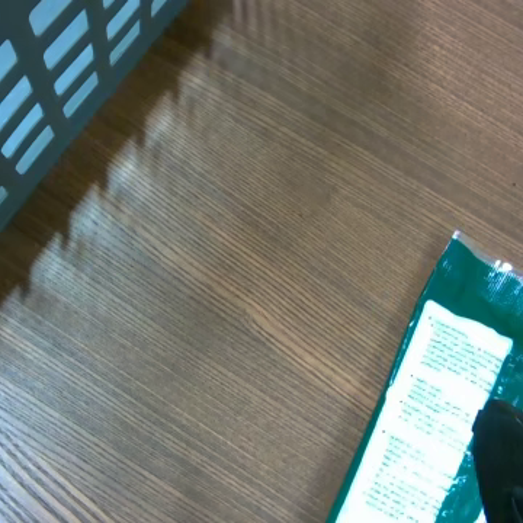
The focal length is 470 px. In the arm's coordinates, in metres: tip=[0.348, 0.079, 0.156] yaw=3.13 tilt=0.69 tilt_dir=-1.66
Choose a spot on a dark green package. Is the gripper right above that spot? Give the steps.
Dark green package: at (465, 365)
Spot straight below the gripper: (210, 393)
Offset right in the picture ≈ 0.140 m
Offset up in the picture ≈ 0.016 m
Picture right, in the arm's axes = (cos(yaw), sin(yaw)) = (cos(3.13), sin(3.13)) = (-1.000, 0.012)
Picture up, in the arm's axes = (-sin(yaw), cos(yaw)) = (-0.012, -1.000)
Move = offset right × picture right + offset up × picture up = 0.140 × (-1.000, 0.012) + 0.016 × (-0.012, -1.000) = (-0.140, -0.014) m
New position = tip + move = (0.348, 0.079) + (-0.140, -0.014) = (0.208, 0.065) m
Distance to move = √((-0.140)² + (-0.014)²) = 0.141 m
Lined up (within 0.02 m)? 0.141 ≥ 0.02, so no
